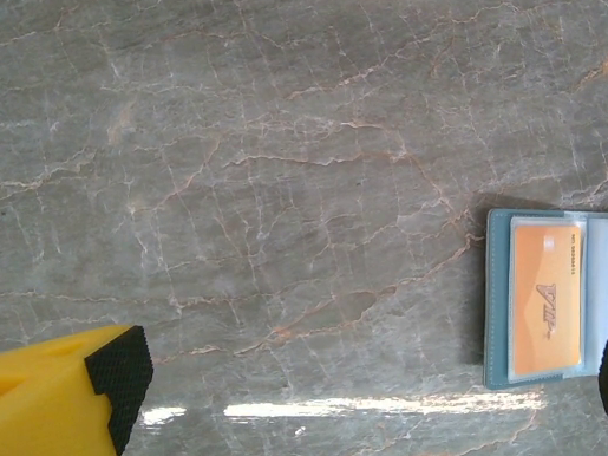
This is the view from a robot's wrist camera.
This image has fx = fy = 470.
If one arm comes in from the left edge of the photo and another from the right, which arm is nearer to the tan credit card at <547, 249>, right or left?

right

Seen from the wrist camera, if a straight sideways move brings the gripper against the tan credit card at <547, 249>, which side of the tan credit card at <547, 249>, left or right, stays untouched?

right

